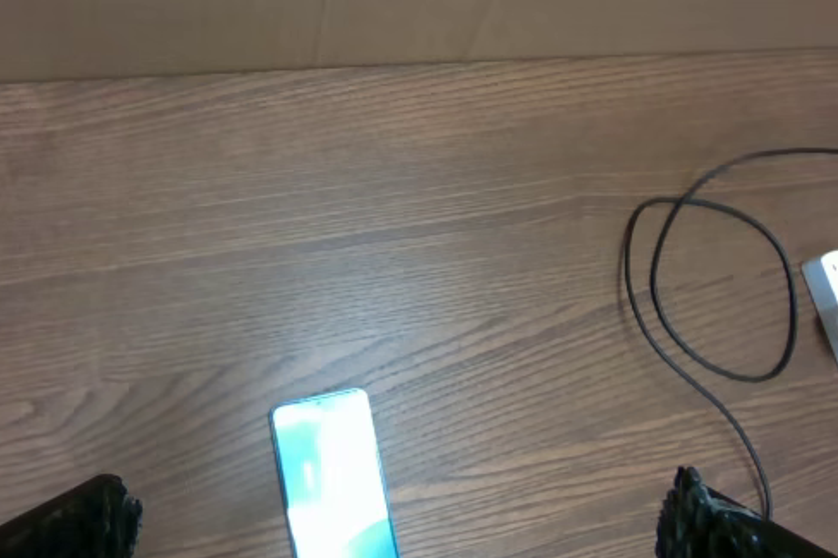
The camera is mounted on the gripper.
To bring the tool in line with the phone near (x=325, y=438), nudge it left.
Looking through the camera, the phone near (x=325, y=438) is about forty-three centimetres away.
